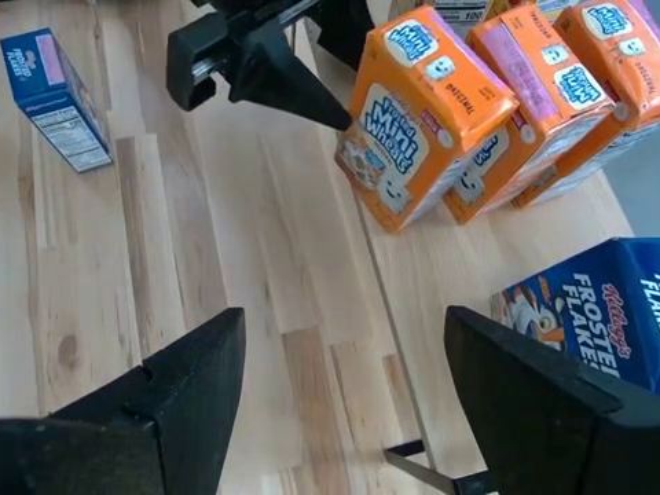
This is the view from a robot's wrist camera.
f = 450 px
Aligning the TCP with the orange cereal box at (432,102) requires a shift to the right.
Aligning the TCP with the blue cereal box at (50,95) requires a shift to the left.
Depth-wise, along the approach, the orange cereal box at (432,102) lies in front of the fingers by 12.3 cm.
The forward distance from the fingertips along the approach axis to the blue cereal box at (50,95) is 29.3 cm.
